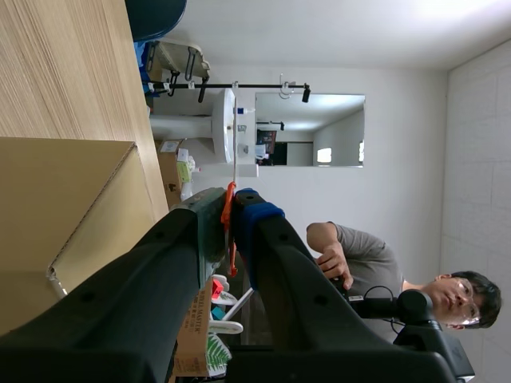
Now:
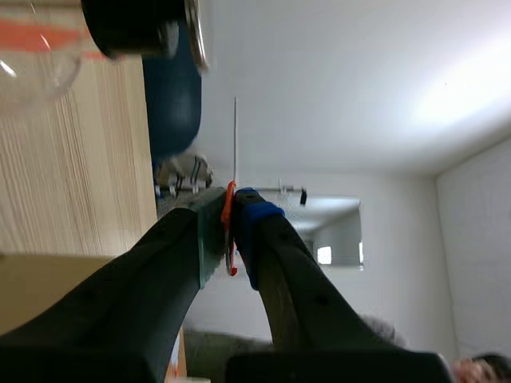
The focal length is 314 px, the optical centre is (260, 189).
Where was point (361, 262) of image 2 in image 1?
[360, 162]
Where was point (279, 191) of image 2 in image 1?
[281, 87]
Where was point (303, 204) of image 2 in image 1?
[305, 102]
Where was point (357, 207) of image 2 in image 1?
[361, 105]
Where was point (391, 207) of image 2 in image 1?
[397, 106]
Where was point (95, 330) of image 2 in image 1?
on the gripper
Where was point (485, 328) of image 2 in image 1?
[470, 222]
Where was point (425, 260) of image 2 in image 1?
[425, 160]
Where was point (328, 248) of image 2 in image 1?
[328, 149]
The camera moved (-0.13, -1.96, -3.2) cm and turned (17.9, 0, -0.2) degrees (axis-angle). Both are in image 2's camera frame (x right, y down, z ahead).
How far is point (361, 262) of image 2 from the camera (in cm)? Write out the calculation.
Same point in image 1: (360, 162)
Lens distortion: small
Corrected for the turn = (360, 162) rotated by (-17.9, 0, 0.2) degrees = (362, 262)
Parallax in x = 362 - 361 = 1 px, too small to triangulate
Estimated depth ≈ 245.6 cm
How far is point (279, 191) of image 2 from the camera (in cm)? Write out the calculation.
Same point in image 1: (281, 87)
Lens distortion: small
Corrected for the turn = (281, 87) rotated by (-17.9, 0, 0.2) degrees = (280, 189)
Parallax in y = 189 - 191 = -2 px, too small to triangulate
Estimated depth ≈ 197.1 cm
